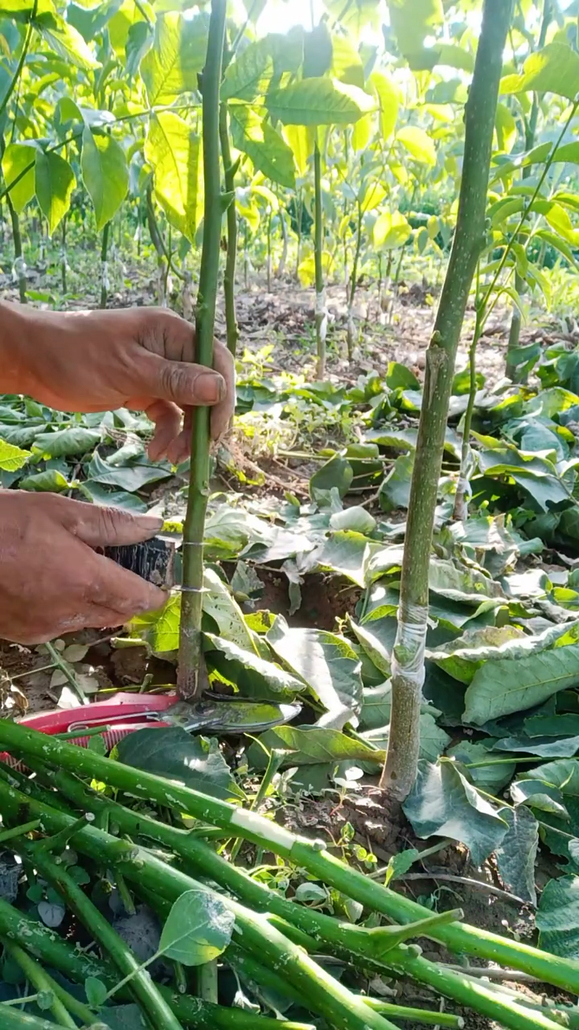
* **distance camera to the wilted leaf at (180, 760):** 65.3 cm.
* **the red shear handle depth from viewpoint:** 71.4 cm.
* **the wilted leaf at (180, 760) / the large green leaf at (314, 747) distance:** 10.0 cm.
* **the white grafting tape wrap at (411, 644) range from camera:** 63.0 cm.
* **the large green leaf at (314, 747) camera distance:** 69.1 cm.
